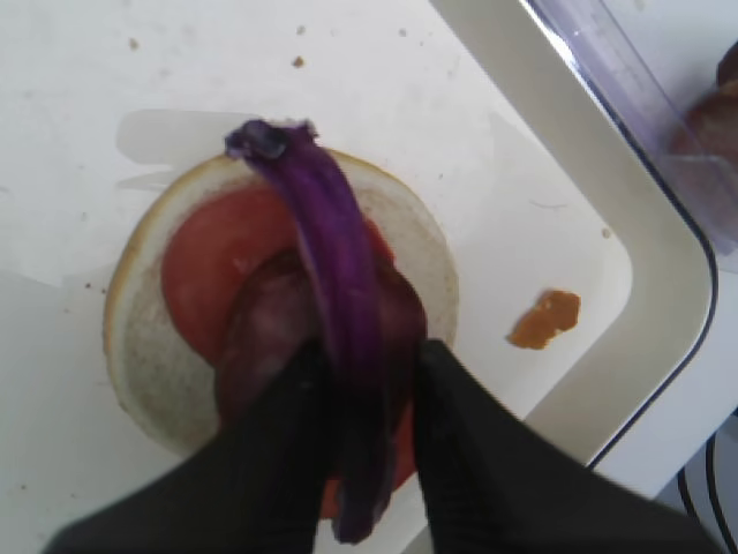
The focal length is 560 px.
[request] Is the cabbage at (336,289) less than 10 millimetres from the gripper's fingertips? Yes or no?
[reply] no
